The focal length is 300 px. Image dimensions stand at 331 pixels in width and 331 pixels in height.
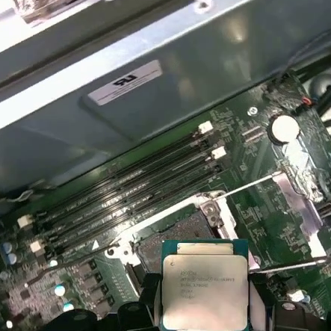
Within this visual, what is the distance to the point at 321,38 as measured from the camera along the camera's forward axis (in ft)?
0.62

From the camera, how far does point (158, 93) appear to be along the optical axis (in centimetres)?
15.0

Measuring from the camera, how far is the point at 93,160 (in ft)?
0.71

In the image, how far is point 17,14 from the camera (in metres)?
0.27

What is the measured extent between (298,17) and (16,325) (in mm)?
277

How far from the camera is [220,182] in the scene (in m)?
0.23

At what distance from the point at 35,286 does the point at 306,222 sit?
8.40 inches

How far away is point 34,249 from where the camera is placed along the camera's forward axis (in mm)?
216

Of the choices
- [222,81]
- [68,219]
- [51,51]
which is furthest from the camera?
[68,219]

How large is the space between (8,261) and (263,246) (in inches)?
7.75

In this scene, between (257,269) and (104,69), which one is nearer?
(104,69)

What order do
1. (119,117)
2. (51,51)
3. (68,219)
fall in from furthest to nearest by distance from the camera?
(68,219)
(119,117)
(51,51)

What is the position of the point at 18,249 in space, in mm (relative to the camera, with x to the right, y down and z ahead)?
(-114, 66, 236)

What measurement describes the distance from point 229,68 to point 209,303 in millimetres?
126

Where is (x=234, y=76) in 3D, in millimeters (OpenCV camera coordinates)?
(43, -56, 183)

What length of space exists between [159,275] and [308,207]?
13.0 cm

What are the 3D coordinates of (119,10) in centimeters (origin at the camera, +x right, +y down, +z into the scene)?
(-1.3, -4.2, 8.2)

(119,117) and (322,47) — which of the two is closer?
(119,117)

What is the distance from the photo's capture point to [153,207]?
0.23 metres

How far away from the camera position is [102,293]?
222mm

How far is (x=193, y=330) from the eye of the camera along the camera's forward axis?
0.478 feet

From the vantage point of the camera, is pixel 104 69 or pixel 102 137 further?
pixel 102 137

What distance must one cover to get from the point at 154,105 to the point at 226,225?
0.340ft
